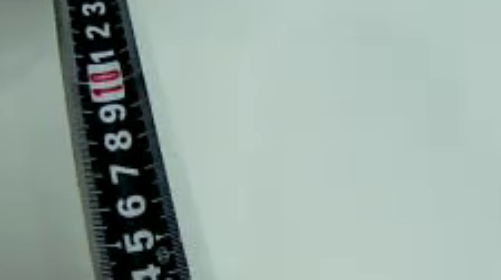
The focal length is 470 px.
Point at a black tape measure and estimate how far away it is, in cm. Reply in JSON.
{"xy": [136, 241], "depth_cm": 12.3}
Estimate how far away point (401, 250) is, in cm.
13.5
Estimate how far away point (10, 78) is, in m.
0.157
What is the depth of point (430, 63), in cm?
15.3
